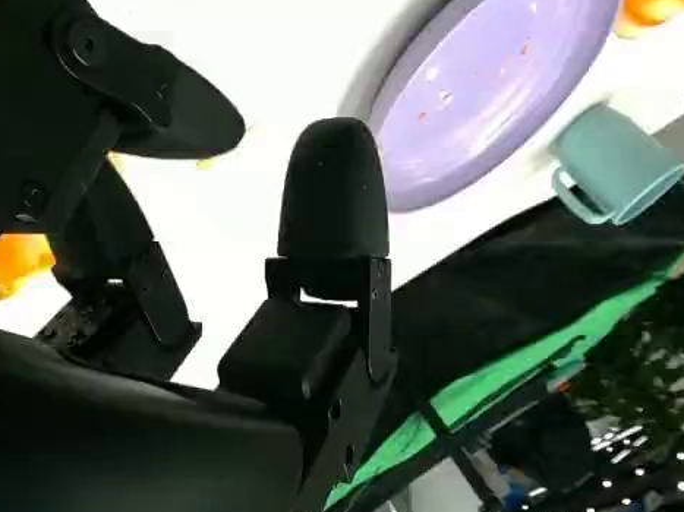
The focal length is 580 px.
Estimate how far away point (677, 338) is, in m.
3.445
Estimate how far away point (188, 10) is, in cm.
22.4
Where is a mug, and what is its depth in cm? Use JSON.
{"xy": [614, 163], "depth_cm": 52.3}
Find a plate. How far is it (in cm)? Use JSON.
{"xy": [504, 69], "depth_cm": 37.3}
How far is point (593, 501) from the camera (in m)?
5.099
